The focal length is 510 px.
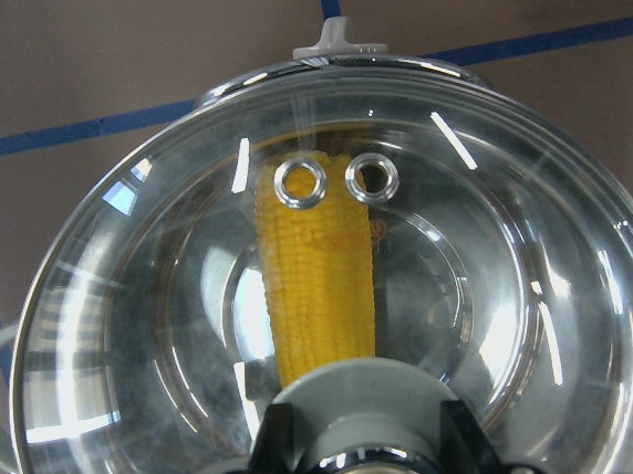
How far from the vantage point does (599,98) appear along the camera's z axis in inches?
11.33

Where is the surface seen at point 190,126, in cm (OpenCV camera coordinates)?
(-4.4, -3.9, 18.1)

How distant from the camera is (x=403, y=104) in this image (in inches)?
7.27

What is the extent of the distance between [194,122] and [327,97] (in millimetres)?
48

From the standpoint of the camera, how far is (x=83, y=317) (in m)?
0.202

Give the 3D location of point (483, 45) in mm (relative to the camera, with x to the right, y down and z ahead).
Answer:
(93, -107, 282)

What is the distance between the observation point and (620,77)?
0.285 m

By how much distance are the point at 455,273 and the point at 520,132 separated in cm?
11.0

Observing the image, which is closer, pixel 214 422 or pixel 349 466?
pixel 349 466

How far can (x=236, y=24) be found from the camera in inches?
11.11

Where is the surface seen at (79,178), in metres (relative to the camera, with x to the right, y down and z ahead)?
(-0.138, -0.034, 0.301)

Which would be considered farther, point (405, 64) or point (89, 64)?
point (89, 64)

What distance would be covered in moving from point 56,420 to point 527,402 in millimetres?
209

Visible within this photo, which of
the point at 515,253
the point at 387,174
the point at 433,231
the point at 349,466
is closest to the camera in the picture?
the point at 349,466

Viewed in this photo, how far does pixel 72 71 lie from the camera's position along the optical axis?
0.945ft

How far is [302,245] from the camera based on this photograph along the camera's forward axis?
219mm

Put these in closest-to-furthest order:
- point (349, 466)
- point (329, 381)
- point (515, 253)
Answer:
point (349, 466), point (329, 381), point (515, 253)

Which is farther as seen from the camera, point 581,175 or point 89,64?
point 89,64

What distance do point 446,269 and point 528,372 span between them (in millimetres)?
66

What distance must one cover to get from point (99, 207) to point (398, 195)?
137 mm

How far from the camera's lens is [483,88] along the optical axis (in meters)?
0.177

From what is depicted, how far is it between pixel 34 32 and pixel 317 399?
0.260 m

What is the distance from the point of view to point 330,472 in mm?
125
